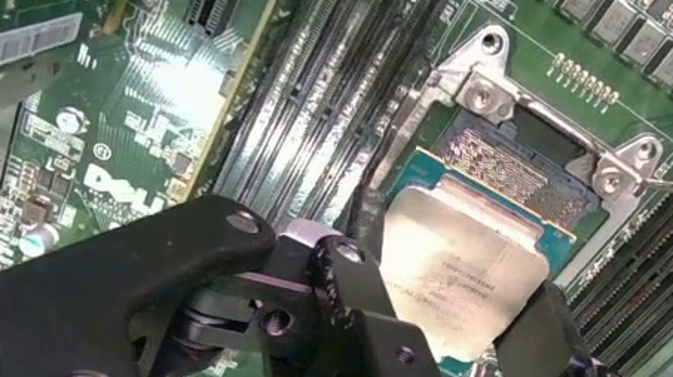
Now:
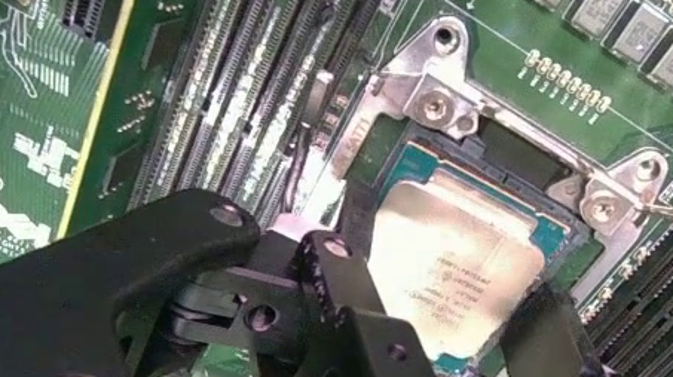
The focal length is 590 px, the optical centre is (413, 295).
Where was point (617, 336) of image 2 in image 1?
[616, 289]
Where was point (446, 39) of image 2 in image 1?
[491, 43]
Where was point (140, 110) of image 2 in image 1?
[242, 94]
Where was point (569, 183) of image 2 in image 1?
[583, 161]
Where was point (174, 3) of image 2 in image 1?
[286, 10]
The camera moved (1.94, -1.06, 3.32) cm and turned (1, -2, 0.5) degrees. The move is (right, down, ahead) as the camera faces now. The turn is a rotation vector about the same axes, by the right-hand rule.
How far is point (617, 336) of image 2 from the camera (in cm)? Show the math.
In image 1: (616, 289)
Lens distortion: small
With the camera's turn undone = (616, 289) rotated by (-1, 2, -0.5) degrees = (639, 297)
Parallax in y = 297 − 336 = -39 px
Pixels from centre = 297 − 295 = 2 px
Depth = (focal length × move down − pixels from centre × move ahead) / parallax = (590 × (-1.06) − 2 × 3.32) / (-39) = (-625.4 − 6.64) / (-39) = -632.04 / (-39) = 16.2 cm
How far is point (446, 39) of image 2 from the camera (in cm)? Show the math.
In image 1: (491, 43)
Lens distortion: small
With the camera's turn undone = (491, 43) rotated by (-1, 2, -0.5) degrees = (509, 53)
Parallax in x = 509 − 446 = 63 px
Pixels from centre = 509 − 413 = 96 px
Depth = (focal length × move right − pixels from centre × move ahead) / parallax = (590 × 1.94 − 96 × 3.32) / 63 = (1144.6 − 318.72) / 63 = 825.88 / 63 = 13.1 cm
